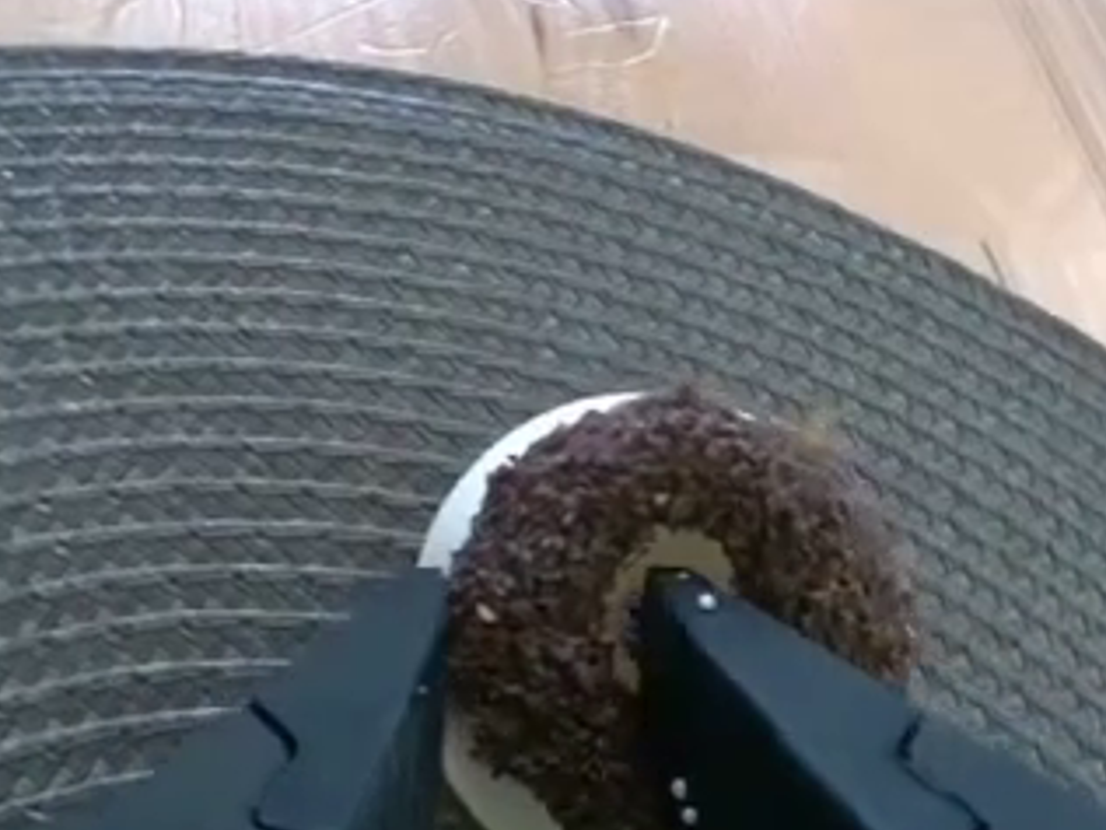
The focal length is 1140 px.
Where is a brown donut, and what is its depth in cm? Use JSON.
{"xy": [666, 467], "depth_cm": 10.0}
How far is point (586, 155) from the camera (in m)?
0.156
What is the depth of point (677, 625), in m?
0.091
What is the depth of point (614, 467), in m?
0.100
